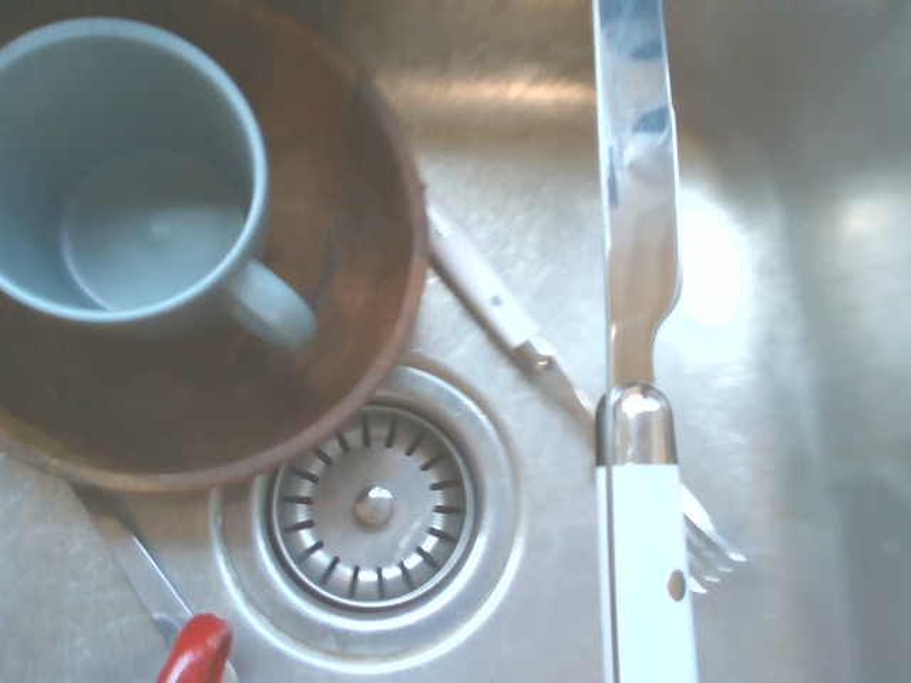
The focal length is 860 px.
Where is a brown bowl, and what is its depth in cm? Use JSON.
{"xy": [209, 409], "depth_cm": 31.5}
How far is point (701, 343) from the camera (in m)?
0.36
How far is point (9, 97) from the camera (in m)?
0.25
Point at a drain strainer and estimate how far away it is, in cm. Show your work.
Pixel: (372, 520)
Opposite edges: (292, 576), (459, 455)
Size in pixels = √((459 - 292)² + (576 - 455)²) = 206 px
Actual size ≈ 7.9 cm
Depth = focal length · actual size / size in pixels = 860 · 7.9 / 206 = 33.0 cm
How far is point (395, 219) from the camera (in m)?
0.32
